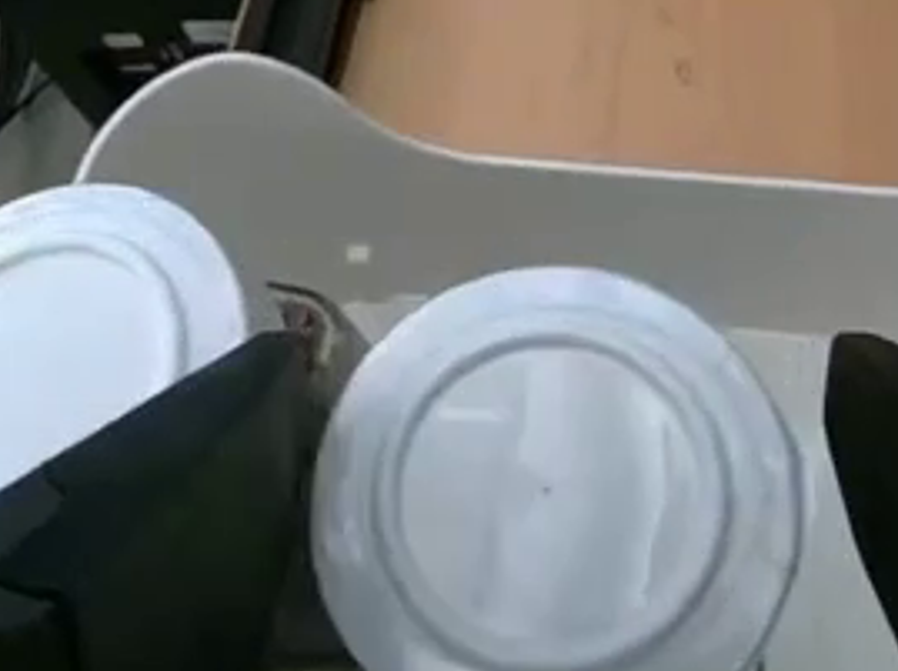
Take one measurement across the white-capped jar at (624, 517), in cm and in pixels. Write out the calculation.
True span ≈ 4.0 cm
Endpoints: (312, 517), (802, 517)
Span in pixels = 802 - 312 = 490 px
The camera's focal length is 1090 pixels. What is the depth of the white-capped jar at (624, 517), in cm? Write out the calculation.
Depth = focal length · true span / span in pixels = 1090 · 4.0 / 490 = 8.9 cm
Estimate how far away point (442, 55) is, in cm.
25.2
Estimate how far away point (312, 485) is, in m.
0.095
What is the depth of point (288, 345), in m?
0.100
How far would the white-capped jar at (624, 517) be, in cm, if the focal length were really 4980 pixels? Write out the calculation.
Depth = focal length · true span / span in pixels = 4980 · 4.0 / 490 = 40.7 cm
